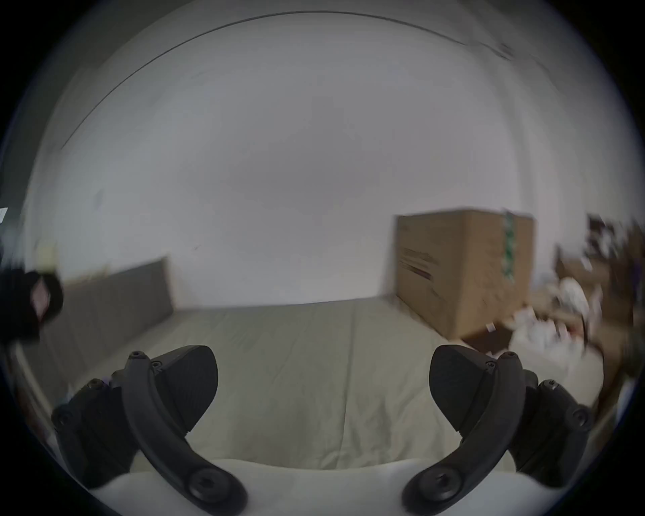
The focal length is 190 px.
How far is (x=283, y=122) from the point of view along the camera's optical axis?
96.1 cm

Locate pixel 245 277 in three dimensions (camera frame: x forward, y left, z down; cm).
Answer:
(109.0, 46.3, 11.4)

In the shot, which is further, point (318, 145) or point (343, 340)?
point (318, 145)

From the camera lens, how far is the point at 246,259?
107.7 centimetres

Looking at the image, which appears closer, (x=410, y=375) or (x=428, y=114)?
(x=410, y=375)

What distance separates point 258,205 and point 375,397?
1.054 m

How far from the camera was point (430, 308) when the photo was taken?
744mm

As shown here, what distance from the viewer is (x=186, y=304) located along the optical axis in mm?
1081

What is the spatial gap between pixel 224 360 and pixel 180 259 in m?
0.806

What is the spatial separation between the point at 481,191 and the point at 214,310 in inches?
83.97

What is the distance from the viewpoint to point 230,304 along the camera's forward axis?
1105 mm

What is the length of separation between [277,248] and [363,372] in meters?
0.802

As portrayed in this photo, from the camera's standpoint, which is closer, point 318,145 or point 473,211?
point 473,211

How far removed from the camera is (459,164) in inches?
40.70

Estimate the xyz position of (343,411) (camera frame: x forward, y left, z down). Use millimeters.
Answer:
(365, -52, 372)

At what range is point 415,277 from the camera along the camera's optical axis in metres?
0.881

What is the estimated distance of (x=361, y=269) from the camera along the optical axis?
3.709 feet

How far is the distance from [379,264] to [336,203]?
44.9cm

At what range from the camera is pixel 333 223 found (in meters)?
1.079

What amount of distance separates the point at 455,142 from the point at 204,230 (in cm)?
182.9

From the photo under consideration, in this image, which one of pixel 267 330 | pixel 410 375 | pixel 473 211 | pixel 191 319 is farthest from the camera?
pixel 191 319

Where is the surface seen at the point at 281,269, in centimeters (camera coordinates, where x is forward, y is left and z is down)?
(109.9, 24.1, 6.7)

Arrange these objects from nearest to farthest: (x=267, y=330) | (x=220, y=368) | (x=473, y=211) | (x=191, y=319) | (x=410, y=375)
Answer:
(x=410, y=375)
(x=473, y=211)
(x=220, y=368)
(x=267, y=330)
(x=191, y=319)
